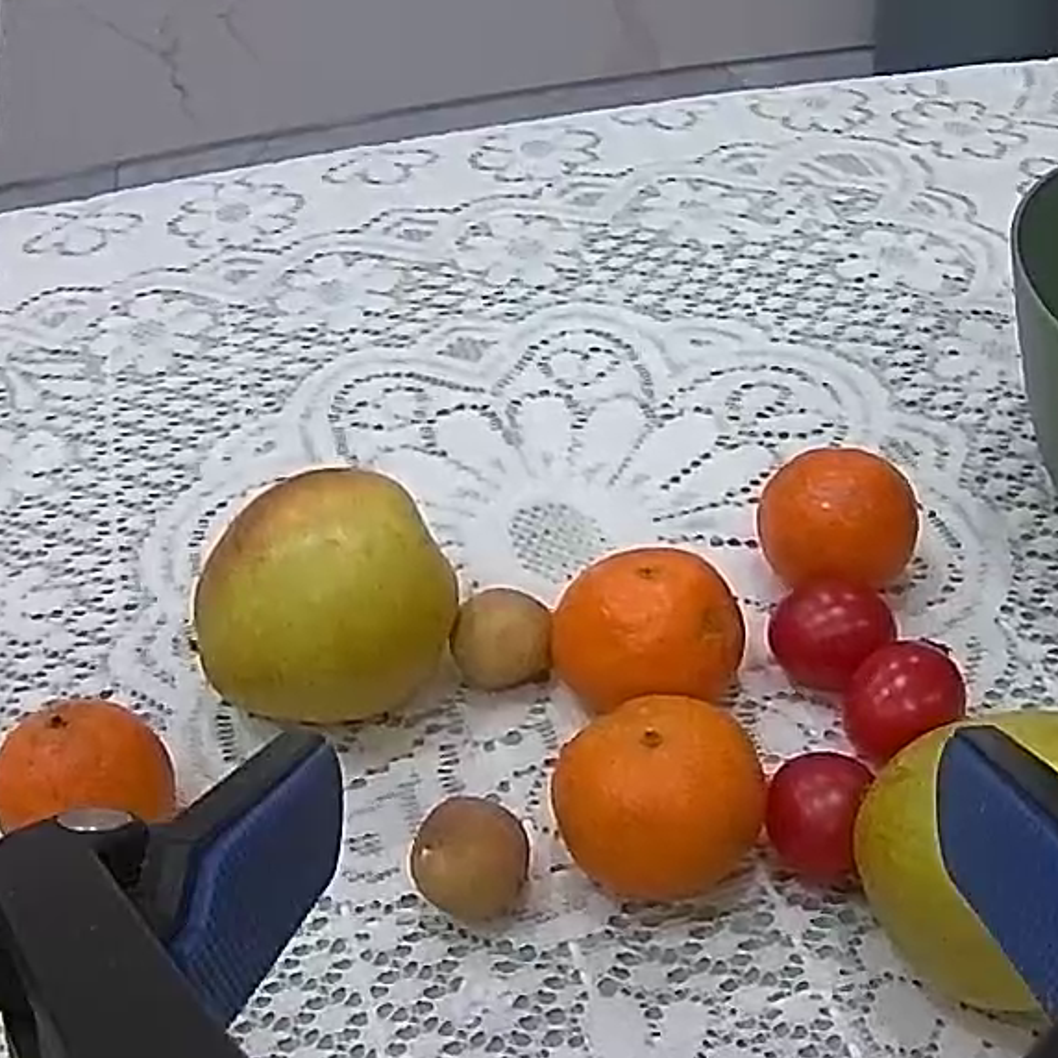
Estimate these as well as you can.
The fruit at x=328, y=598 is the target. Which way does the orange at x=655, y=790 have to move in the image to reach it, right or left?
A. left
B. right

A. left

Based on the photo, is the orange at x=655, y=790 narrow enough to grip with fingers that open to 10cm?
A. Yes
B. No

A. Yes

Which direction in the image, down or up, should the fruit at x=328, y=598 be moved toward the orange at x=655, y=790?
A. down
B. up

A. down

